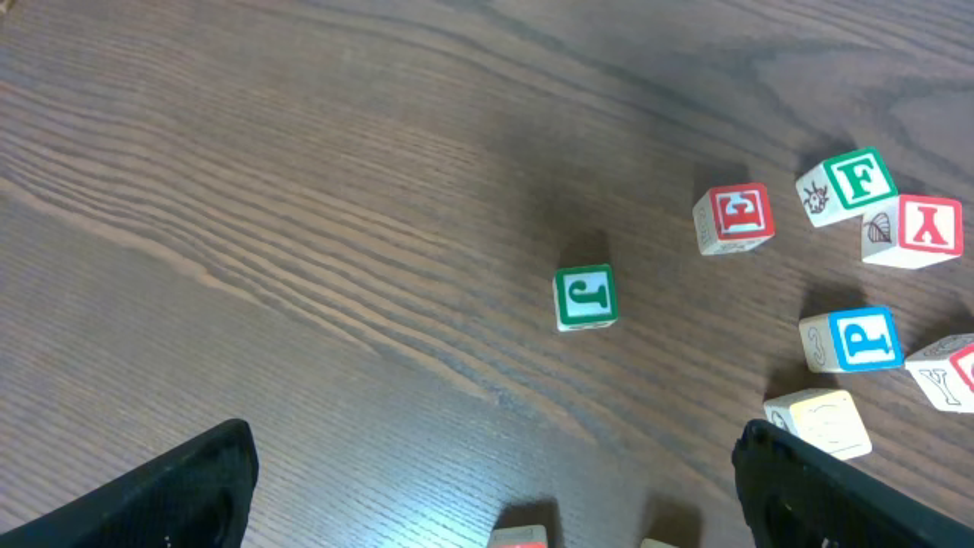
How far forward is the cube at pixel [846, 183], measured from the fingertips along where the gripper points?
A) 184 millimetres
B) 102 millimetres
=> A
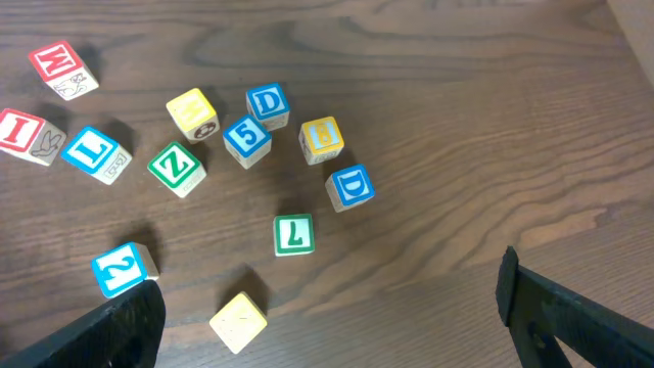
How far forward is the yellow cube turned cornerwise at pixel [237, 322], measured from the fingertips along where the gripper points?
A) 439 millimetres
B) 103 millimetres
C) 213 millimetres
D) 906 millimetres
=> B
